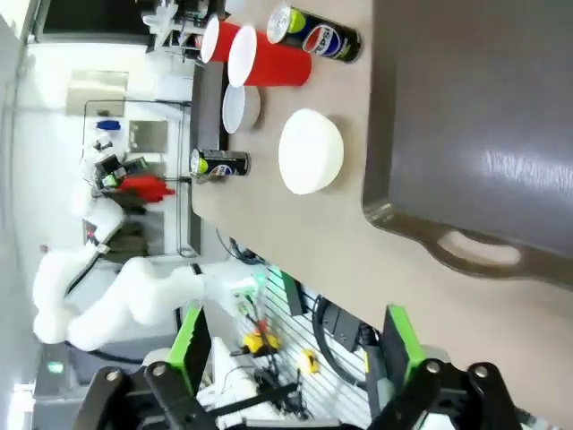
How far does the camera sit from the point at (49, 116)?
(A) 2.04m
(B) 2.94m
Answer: (B) 2.94m
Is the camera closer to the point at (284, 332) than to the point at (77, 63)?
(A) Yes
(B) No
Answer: (A) Yes
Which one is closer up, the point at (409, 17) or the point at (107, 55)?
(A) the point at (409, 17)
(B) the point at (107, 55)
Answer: (A) the point at (409, 17)
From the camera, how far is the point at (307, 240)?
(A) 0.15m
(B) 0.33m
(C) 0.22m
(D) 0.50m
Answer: (D) 0.50m
